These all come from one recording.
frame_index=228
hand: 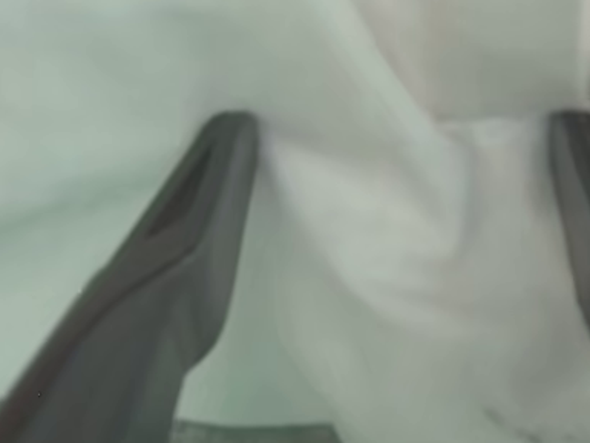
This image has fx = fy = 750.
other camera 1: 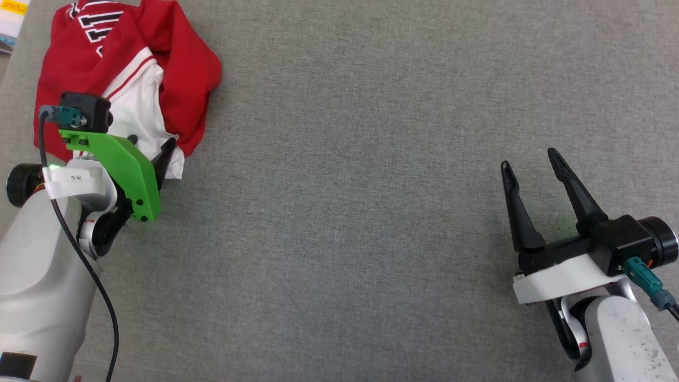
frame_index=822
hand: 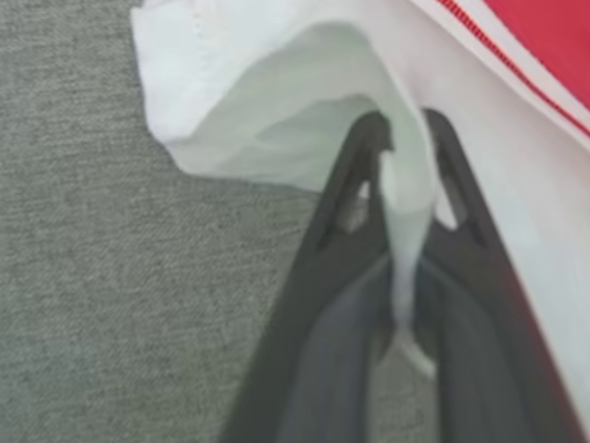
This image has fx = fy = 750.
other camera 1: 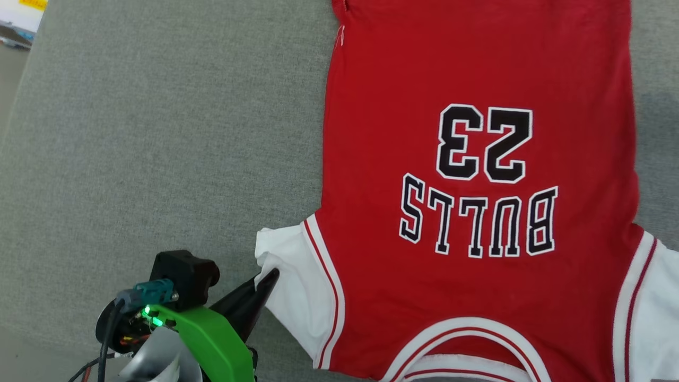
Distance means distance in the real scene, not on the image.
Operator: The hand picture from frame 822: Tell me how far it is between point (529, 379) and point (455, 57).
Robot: about 10.6 centimeters
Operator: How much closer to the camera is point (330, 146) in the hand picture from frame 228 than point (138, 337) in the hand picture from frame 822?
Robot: 7.5 centimeters
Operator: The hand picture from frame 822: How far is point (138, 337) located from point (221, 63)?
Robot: about 6.2 centimeters
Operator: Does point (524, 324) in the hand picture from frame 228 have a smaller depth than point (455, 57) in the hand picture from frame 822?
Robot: yes
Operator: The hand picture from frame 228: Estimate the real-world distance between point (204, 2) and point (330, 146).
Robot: about 2.5 centimeters
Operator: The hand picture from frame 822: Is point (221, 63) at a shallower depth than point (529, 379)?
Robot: no
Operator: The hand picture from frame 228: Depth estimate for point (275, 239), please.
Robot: about 10.6 centimeters
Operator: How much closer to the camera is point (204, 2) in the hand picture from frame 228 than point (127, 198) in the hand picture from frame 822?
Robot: 8.3 centimeters
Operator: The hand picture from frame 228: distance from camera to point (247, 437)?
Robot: about 11.5 centimeters
